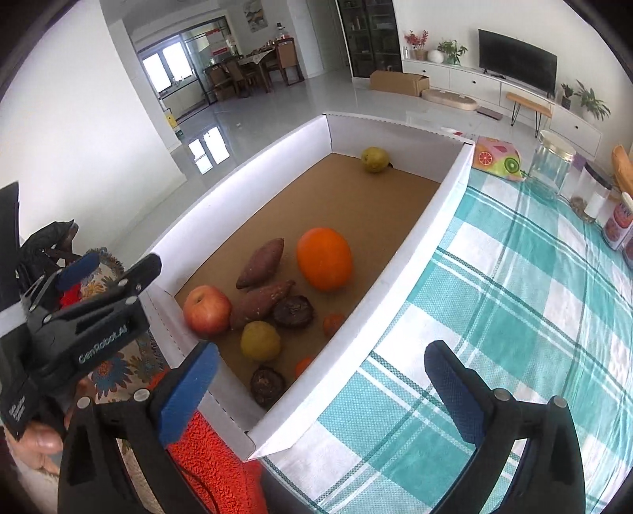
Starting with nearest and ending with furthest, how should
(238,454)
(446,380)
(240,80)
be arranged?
1. (446,380)
2. (238,454)
3. (240,80)

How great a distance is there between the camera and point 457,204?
343 millimetres

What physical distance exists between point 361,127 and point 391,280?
0.353m

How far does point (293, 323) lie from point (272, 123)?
247.2cm

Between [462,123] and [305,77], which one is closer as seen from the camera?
[462,123]

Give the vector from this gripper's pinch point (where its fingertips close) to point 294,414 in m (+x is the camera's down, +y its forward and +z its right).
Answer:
(0.067, 0.025, -0.019)

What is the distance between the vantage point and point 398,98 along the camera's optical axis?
78.61 inches

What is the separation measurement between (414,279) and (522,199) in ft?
1.050

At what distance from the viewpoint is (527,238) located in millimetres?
289

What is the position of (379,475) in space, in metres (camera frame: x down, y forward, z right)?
(0.208, 0.180, 0.061)

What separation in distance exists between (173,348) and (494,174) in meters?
0.592

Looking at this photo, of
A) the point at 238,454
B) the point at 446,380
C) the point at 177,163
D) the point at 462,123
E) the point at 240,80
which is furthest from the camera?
the point at 240,80

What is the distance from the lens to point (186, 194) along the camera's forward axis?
162.3 centimetres

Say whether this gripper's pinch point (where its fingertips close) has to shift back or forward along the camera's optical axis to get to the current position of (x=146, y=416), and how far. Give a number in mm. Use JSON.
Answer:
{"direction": "back", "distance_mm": 75}

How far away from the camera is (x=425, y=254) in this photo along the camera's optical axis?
268 mm

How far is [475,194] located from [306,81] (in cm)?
411.6

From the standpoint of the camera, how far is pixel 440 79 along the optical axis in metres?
1.797

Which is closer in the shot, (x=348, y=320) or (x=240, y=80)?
(x=348, y=320)

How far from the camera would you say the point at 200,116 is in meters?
3.325

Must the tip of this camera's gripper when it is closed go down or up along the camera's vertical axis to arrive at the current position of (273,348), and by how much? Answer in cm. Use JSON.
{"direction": "down", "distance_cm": 4.7}

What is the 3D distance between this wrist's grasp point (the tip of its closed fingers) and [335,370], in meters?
0.058

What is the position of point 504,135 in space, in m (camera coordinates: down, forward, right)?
(-1.149, 1.359, 1.549)

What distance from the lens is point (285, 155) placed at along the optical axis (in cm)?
41.1

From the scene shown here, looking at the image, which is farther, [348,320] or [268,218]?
[268,218]

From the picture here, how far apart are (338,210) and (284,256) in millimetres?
117

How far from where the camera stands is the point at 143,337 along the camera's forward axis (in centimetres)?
66.2

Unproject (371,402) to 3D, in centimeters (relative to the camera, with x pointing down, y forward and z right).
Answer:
(13.8, 22.8, 5.5)
